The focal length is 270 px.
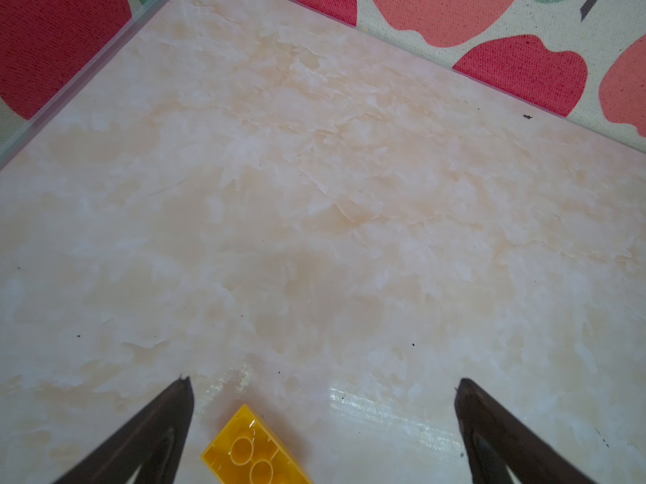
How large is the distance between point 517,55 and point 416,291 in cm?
35.3

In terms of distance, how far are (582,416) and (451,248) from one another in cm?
16.0

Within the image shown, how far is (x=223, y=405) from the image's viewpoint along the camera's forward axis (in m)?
0.181

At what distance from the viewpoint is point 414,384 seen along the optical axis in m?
0.209

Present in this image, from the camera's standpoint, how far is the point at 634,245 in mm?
306

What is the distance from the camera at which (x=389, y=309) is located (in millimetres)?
226

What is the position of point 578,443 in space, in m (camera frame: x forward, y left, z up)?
(0.214, -0.200, -0.147)

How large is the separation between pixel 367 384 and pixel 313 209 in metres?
0.140

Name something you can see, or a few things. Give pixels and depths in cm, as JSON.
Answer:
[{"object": "yellow lego", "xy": [253, 453], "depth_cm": 15.9}]

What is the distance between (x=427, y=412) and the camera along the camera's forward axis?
20.3 centimetres

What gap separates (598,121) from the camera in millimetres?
397

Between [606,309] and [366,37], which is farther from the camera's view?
[366,37]

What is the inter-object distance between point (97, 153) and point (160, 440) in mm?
240

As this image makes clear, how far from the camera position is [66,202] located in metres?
0.208

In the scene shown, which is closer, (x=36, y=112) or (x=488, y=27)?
(x=36, y=112)

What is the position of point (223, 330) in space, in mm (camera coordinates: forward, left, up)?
(197, 72, -60)

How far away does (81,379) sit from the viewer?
0.564 ft

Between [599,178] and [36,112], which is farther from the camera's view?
[599,178]
